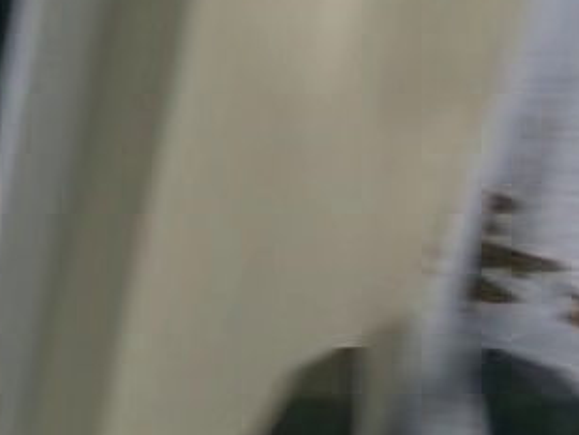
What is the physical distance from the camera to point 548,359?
0.099 m

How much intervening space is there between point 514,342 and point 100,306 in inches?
2.44

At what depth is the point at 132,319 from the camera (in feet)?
0.376

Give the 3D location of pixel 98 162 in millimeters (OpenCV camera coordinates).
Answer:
(-28, -8, 114)

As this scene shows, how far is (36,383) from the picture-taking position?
0.114 m

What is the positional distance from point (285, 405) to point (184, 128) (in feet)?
0.168

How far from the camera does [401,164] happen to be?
0.367 feet

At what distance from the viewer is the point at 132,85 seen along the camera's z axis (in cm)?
11.4

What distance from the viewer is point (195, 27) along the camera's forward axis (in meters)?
0.115

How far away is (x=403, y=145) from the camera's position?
0.112m

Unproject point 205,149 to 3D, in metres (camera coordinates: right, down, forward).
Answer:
(-0.012, -0.010, 0.115)

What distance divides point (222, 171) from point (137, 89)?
0.017 meters

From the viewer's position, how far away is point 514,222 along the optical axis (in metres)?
0.099

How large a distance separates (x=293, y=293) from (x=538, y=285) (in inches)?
1.44

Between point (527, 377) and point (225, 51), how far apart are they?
0.214ft

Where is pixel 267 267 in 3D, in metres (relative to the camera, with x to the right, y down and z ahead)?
(-0.003, 0.008, 0.114)

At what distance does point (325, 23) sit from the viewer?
114 mm

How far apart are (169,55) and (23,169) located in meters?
0.029
